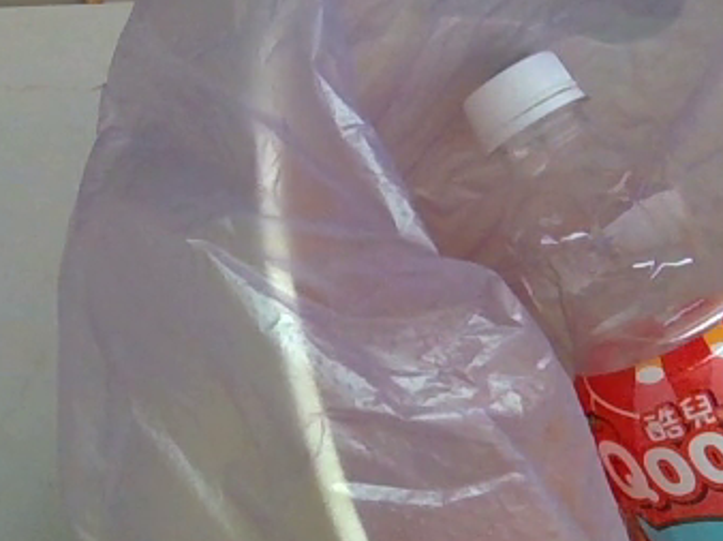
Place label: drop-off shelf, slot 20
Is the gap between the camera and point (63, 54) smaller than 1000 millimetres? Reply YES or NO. YES
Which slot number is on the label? The label says slot 20.
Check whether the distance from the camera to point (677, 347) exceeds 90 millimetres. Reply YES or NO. YES
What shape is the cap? The cap is a short, round cylinder.
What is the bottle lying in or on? A thin purple plastic bag
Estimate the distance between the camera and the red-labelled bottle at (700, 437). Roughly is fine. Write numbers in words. two hundred eighteen millimetres
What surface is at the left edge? It is a plain, pale off-white or greyish surface.
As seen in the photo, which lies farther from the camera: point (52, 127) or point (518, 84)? point (52, 127)
